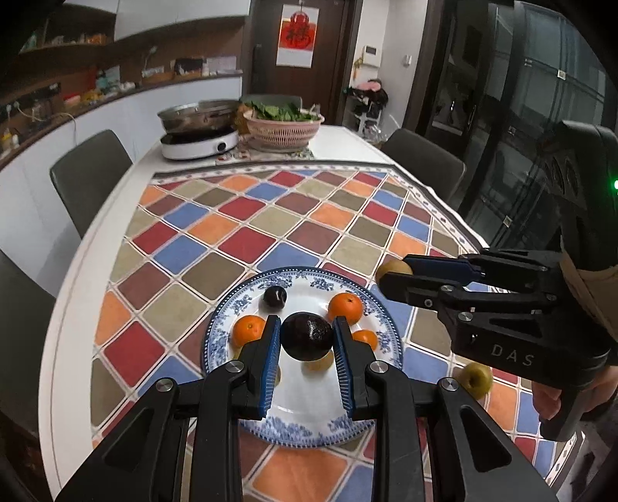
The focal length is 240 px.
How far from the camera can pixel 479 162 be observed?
109.0cm

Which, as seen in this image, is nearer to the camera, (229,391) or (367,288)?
(229,391)

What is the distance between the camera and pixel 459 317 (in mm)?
89

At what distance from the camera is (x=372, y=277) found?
1.111 ft

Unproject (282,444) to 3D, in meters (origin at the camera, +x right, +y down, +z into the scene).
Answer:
(-0.021, 0.162, 0.165)

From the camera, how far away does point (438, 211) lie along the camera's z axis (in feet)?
1.73

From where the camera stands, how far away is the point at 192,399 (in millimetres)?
64

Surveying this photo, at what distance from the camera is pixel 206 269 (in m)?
0.31

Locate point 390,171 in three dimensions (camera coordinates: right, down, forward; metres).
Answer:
(0.260, -0.281, 0.665)

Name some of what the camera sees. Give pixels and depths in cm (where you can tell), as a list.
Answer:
- blue-and-white plate (228, 313): 25.9 cm
- green apple (475, 380): 19.2 cm
- small dark plum (275, 297): 26.7 cm
- yellowish fruit (319, 362)

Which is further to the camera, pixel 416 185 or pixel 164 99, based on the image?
pixel 164 99

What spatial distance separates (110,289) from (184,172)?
0.38m

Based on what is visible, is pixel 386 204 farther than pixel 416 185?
No

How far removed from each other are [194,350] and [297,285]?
0.493ft

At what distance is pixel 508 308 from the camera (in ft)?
0.26

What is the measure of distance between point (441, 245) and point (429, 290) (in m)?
0.36

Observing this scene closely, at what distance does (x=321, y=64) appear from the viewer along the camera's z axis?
167.0 cm

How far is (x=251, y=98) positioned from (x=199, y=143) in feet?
2.46
